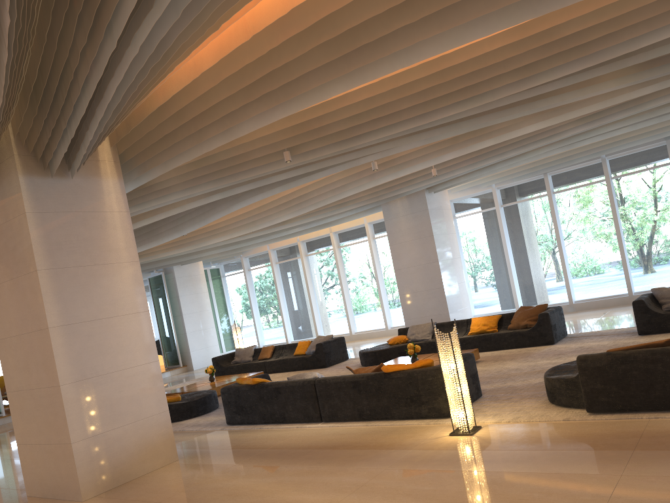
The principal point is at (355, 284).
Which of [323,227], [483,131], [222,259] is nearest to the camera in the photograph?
[483,131]

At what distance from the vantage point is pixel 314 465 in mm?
5799

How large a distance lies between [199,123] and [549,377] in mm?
4632

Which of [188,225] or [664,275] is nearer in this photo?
[188,225]

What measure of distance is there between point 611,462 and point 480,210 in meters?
12.0

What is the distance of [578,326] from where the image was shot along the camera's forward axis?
11751mm

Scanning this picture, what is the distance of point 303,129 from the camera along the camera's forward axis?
7.48m

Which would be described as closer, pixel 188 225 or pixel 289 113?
pixel 289 113

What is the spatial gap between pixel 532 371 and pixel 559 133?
14.5ft

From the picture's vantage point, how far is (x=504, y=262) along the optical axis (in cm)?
1552

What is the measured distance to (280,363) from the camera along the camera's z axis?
45.0 feet

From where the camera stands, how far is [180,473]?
650 centimetres

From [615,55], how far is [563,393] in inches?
141

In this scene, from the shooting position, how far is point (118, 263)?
6.93 meters

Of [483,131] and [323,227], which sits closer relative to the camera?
[483,131]

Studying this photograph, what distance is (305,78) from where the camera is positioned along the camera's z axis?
551cm

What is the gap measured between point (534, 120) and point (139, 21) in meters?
6.68

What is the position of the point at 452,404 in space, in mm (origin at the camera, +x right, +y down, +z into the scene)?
(984, 1206, 5867)

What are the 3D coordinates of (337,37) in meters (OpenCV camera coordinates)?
(-0.16, -2.16, 5.06)

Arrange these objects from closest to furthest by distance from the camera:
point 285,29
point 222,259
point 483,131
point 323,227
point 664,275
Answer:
point 285,29 < point 483,131 < point 664,275 < point 323,227 < point 222,259

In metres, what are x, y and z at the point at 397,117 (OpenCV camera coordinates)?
(0.53, -2.09, 7.25)

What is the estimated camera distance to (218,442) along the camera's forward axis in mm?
7700

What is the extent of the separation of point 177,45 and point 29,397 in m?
4.39
